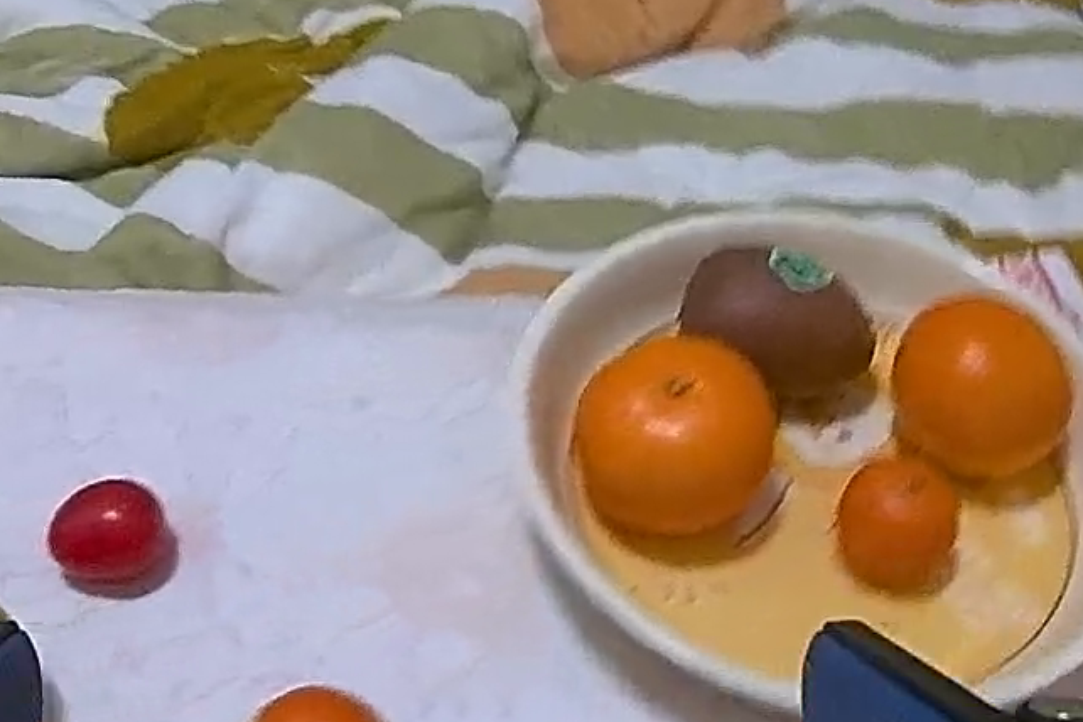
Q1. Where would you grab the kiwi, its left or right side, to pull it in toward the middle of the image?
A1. left

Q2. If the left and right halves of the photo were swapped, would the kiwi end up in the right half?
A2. no

